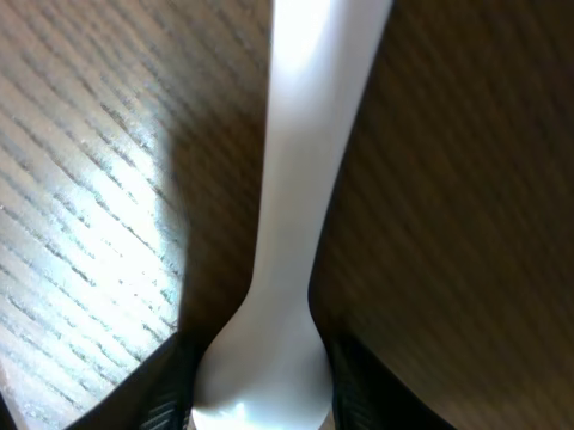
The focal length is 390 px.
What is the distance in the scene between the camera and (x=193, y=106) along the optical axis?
0.07m

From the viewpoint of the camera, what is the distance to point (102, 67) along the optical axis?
0.07m

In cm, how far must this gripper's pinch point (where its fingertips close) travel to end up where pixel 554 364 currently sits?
7.7

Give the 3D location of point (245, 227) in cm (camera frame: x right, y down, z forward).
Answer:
(-0.9, 0.3, 8.2)

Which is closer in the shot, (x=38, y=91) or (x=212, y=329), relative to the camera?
(x=38, y=91)

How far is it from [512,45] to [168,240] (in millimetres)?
75

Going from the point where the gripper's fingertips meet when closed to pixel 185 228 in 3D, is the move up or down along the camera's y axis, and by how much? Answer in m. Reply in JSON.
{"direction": "up", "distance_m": 0.031}

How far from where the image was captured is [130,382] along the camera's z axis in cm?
6.7

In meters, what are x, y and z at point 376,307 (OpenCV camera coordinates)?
(0.020, 0.022, 0.092)

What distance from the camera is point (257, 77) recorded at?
0.07m

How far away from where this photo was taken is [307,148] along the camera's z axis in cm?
7.4

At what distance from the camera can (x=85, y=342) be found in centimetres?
9.1

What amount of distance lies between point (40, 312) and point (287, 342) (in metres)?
0.06

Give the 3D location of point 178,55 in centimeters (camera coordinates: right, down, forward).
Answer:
(-2.0, -2.9, 6.8)

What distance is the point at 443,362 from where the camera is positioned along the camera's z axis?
0.10 m

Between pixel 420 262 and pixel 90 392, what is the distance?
90mm

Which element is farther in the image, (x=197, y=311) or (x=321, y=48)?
(x=197, y=311)

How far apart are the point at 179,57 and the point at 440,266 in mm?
70

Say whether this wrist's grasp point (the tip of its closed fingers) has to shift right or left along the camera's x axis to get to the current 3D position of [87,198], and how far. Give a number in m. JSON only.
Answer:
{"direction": "left", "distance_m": 0.033}

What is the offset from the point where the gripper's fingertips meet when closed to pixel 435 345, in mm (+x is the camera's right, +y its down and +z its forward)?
(45, -2, 3)

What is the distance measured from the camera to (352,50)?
68 mm

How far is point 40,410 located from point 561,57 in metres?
0.14

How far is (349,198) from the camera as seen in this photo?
81mm
